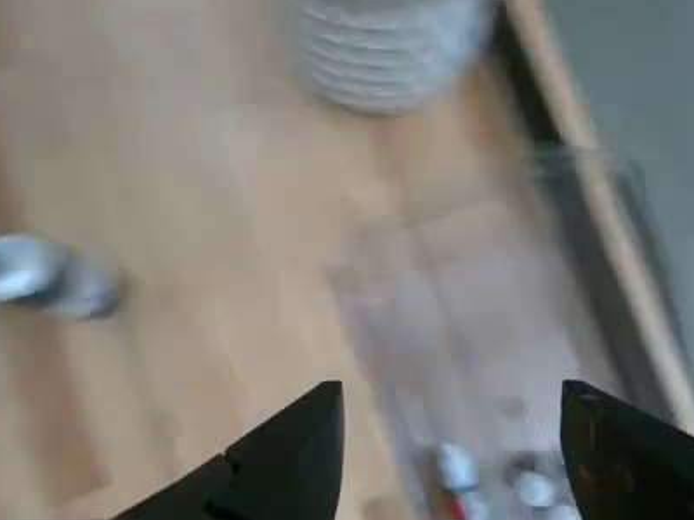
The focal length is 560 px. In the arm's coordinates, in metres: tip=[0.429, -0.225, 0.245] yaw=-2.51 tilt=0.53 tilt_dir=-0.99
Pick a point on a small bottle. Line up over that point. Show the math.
Small bottle: at (16, 269)
Where the gripper would land: (404, 403)
Offset right in the picture ≈ -0.183 m
Offset up in the picture ≈ 0.060 m
Picture right, in the arm's axes = (cos(yaw), sin(yaw)) = (cos(-2.51), sin(-2.51)) = (-0.807, -0.590)
Picture up, in the arm's axes = (-sin(yaw), cos(yaw)) = (0.590, -0.807)
Move = offset right * picture right + offset up * picture up = -0.183 * (-0.807, -0.590) + 0.060 * (0.590, -0.807) = (0.183, 0.060) m
Goal = tip + move = (0.429, -0.225) + (0.183, 0.060) = (0.612, -0.165) m
Length of the move = sqrt(0.183^2 + 0.060^2) = 0.193 m
Lined up before the move (within 0.02 m)? 0.193 >= 0.02, so no
